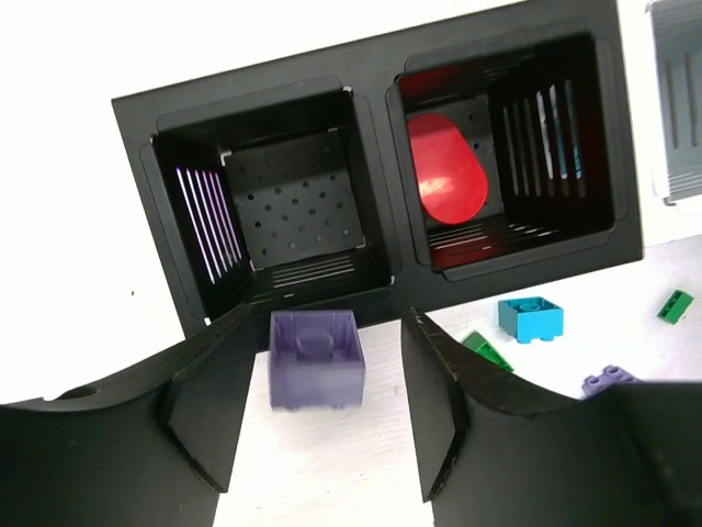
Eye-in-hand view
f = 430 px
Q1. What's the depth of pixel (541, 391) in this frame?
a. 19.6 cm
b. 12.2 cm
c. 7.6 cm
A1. c.

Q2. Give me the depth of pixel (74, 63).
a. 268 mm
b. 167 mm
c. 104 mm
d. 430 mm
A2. a.

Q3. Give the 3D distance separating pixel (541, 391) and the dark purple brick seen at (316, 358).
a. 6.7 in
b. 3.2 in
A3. b.

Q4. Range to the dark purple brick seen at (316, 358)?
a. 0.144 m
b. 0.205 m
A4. a.

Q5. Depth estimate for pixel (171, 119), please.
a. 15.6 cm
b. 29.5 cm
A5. a.

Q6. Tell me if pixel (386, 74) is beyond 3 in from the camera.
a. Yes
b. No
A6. a.

